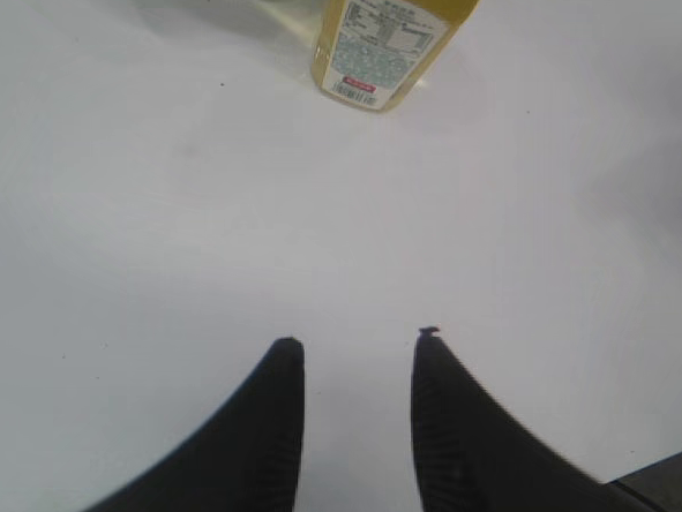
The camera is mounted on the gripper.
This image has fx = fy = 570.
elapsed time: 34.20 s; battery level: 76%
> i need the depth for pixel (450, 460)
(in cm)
roughly 8.5 cm
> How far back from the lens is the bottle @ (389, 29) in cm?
roughly 23.5 cm
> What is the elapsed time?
34.20 s
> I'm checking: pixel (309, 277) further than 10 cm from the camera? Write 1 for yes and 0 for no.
1
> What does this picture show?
A yellow container with a printed label stands near the top of a mostly bare white surface, with two dark gripper fingers reaching in from the bottom.
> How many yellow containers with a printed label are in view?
There is one yellow container with a printed label.
